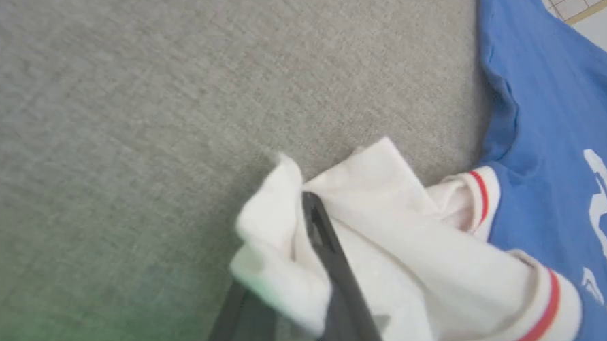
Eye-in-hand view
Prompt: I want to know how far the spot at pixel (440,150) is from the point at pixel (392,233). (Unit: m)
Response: 0.060 metres

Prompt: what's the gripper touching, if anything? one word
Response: Cloth

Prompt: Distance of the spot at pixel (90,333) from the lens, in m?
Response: 0.070 metres

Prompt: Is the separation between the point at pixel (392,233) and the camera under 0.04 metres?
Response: No

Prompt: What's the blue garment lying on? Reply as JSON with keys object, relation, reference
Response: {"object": "blue garment", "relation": "on", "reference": "grey surface"}

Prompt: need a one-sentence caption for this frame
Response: A dark gripper pinches white cloth beside red-striped trim and a blue garment on a grey surface.

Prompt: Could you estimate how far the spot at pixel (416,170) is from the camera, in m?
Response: 0.133 metres

